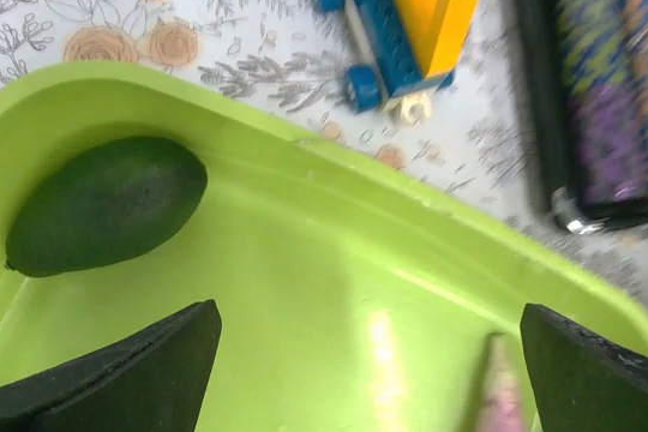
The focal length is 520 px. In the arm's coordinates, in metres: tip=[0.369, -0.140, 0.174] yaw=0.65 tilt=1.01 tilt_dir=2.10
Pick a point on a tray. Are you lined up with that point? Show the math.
Tray: pixel (364, 277)
Going straight down, the gripper lands at: (319, 315)
Gap right in the image ~ 0.026 m
Gap up in the image ~ 0.022 m
Image right, in the arm's axes = (cos(yaw), sin(yaw)) = (cos(0.65), sin(0.65)) = (0.796, 0.605)
Image up, in the arm's axes = (-sin(yaw), cos(yaw)) = (-0.605, 0.796)
Move = gap right * image right + gap up * image up = 0.026 * (0.796, 0.605) + 0.022 * (-0.605, 0.796) = (0.007, 0.033) m
New position = tip + move = (0.369, -0.140) + (0.007, 0.033) = (0.376, -0.107) m
Length of the move = sqrt(0.007**2 + 0.033**2) = 0.034 m
Lined up (within 0.02 m)? 0.034 >= 0.02, so no
